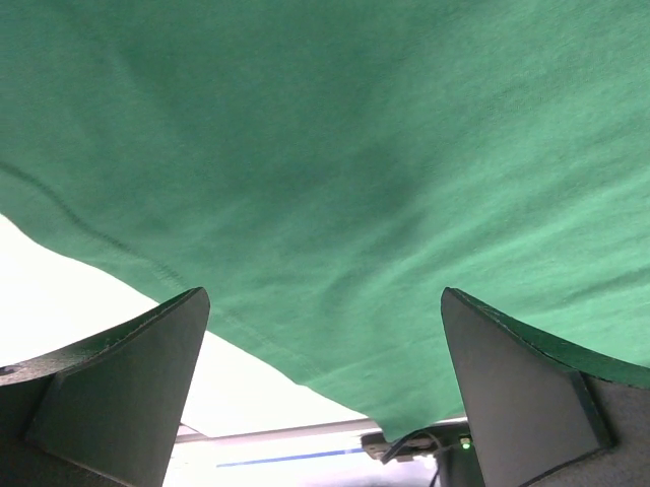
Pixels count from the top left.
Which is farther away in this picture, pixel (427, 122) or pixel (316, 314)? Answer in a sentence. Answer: The farther one is pixel (316, 314).
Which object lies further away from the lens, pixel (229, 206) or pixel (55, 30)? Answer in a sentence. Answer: It's pixel (229, 206).
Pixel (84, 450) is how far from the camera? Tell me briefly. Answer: Approximately 0.077 meters.
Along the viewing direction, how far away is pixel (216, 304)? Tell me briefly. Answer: Roughly 0.203 meters.
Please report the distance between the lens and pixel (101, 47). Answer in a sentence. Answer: That's 0.104 meters.
